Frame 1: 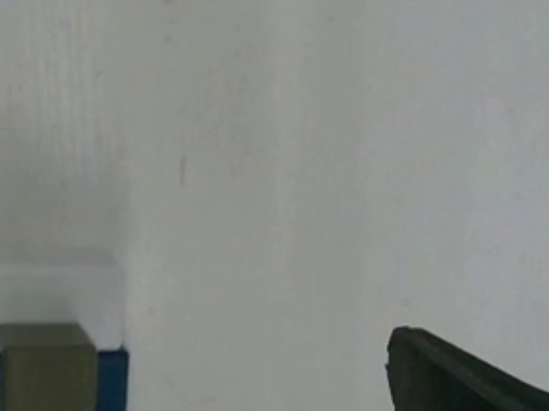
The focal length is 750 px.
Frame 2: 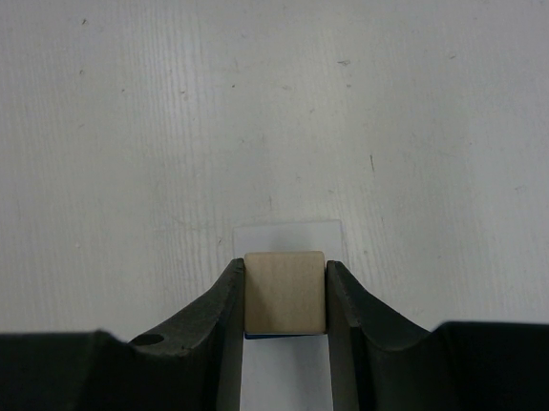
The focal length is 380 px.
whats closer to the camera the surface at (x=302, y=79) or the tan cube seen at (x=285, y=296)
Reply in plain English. The closer one is the tan cube seen at (x=285, y=296).
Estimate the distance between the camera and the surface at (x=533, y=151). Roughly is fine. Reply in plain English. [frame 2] It's roughly 21 centimetres from the lens.
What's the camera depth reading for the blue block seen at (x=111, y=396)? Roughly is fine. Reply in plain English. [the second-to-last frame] Approximately 26 centimetres.
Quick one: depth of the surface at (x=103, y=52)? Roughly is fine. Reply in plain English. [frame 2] It's about 23 centimetres away.
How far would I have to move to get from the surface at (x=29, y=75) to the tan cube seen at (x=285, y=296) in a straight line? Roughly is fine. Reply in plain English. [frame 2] I'd say 21 centimetres.
